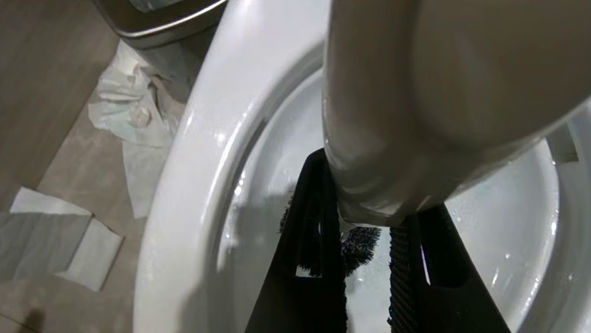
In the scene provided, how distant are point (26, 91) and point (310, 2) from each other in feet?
1.630

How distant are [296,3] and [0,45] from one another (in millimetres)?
433

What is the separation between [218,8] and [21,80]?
337mm

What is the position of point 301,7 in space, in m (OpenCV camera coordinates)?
(0.005, -0.114, 0.291)

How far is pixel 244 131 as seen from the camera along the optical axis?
0.287 metres

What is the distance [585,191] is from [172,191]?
1.064 feet

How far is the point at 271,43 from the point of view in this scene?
0.289 metres

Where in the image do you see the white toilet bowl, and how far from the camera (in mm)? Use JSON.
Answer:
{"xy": [188, 204], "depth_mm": 280}

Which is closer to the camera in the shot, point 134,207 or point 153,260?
point 153,260

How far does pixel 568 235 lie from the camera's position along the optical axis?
0.321m

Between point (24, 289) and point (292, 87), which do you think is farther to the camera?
point (24, 289)

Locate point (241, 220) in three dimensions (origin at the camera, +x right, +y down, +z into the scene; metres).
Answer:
(-0.047, 0.048, 0.354)

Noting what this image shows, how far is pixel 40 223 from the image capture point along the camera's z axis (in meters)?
0.590

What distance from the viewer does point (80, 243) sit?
70.7 centimetres

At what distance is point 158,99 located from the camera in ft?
2.300

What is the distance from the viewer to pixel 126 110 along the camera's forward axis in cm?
70.8

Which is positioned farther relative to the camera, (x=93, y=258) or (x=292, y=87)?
(x=93, y=258)

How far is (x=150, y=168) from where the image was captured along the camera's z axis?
0.706 metres
